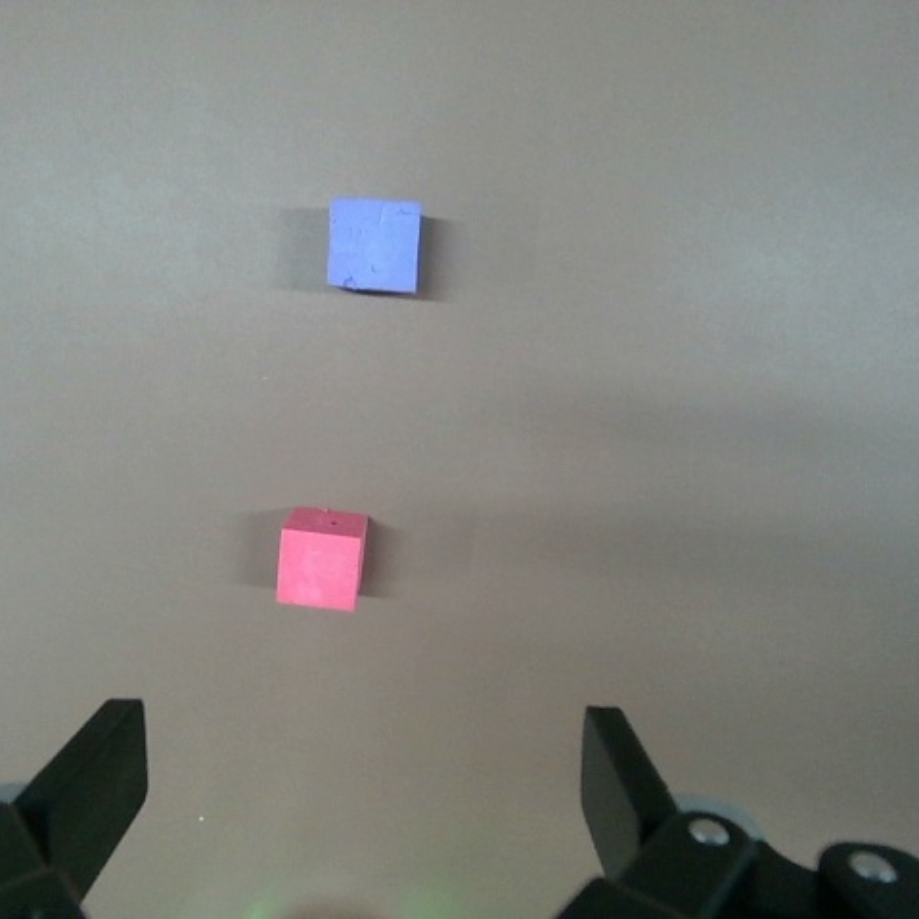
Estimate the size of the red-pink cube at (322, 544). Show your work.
True size ≈ 7.6 cm
Endpoints: (314, 605), (327, 510)
Apparent size = sqrt((327 - 314)^2 + (605 - 510)^2) = 96 px
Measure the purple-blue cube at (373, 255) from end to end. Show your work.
True size ≈ 6.0 cm
Endpoints: (372, 289), (376, 199)
Apparent size = sqrt((376 - 372)^2 + (289 - 199)^2) = 90 px
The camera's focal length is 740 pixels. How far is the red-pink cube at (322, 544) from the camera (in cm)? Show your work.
Distance from the camera = focal length * true size / apparent size = 740 * 7.6 / 96 = 58.6 cm
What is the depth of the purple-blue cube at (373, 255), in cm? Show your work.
Distance from the camera = focal length * true size / apparent size = 740 * 6.0 / 90 = 49.3 cm
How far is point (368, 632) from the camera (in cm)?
62.9
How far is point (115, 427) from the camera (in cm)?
59.5
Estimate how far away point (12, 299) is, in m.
0.575
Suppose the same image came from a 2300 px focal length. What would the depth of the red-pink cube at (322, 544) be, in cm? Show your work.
Distance from the camera = focal length * true size / apparent size = 2300 * 7.6 / 96 = 182.1 cm
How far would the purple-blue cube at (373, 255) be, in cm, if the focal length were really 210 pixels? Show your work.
Distance from the camera = focal length * true size / apparent size = 210 * 6.0 / 90 = 14.0 cm
